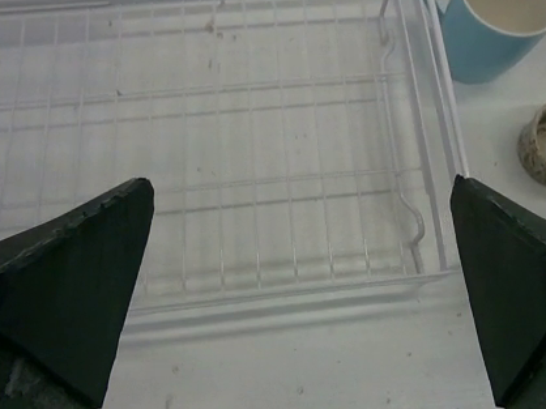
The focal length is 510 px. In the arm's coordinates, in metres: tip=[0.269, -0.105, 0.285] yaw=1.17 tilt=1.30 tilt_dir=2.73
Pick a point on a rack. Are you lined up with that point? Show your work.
Rack: pixel (284, 109)
Where the gripper would land, going straight down: (290, 319)
Error right in the image ~ -0.010 m
Error up in the image ~ 0.176 m
Image right, in the arm's axes = (cos(yaw), sin(yaw)) = (cos(1.17), sin(1.17)) = (0.390, 0.921)
Image up, in the arm's axes = (-sin(yaw), cos(yaw)) = (-0.921, 0.390)
Move = error right * image right + error up * image up = -0.010 * (0.390, 0.921) + 0.176 * (-0.921, 0.390) = (-0.166, 0.059) m
Goal = tip + move = (0.269, -0.105) + (-0.166, 0.059) = (0.103, -0.046) m
Length of the move = sqrt((-0.166)**2 + 0.059**2) = 0.176 m
Lined up (within 0.02 m)? 0.176 >= 0.02, so no
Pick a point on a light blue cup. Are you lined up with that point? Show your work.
Light blue cup: pixel (504, 4)
Where the gripper would land, going straight down: (290, 319)
Error right in the image ~ 0.174 m
Error up in the image ~ 0.244 m
Image right, in the arm's axes = (cos(yaw), sin(yaw)) = (cos(1.17), sin(1.17)) = (0.390, 0.921)
Image up, in the arm's axes = (-sin(yaw), cos(yaw)) = (-0.921, 0.390)
Move = error right * image right + error up * image up = 0.174 * (0.390, 0.921) + 0.244 * (-0.921, 0.390) = (-0.157, 0.255) m
Goal = tip + move = (0.269, -0.105) + (-0.157, 0.255) = (0.112, 0.150) m
Length of the move = sqrt((-0.157)**2 + 0.255**2) = 0.299 m
Lined up (within 0.02 m)? 0.299 >= 0.02, so no
